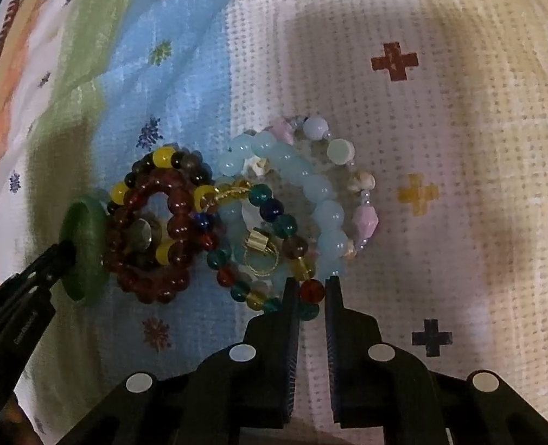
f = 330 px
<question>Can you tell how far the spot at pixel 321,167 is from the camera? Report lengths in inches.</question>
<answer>Approximately 5.3in.</answer>
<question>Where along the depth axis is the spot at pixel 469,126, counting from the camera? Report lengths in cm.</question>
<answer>Approximately 11.1cm.</answer>
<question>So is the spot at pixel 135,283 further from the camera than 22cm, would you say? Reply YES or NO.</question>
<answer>NO.</answer>
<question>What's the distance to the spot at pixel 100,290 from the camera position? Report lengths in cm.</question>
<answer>Approximately 19.0cm.</answer>
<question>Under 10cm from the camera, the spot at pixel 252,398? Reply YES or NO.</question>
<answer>YES.</answer>
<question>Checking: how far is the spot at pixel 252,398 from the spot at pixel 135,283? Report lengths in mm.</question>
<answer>Approximately 125mm.</answer>
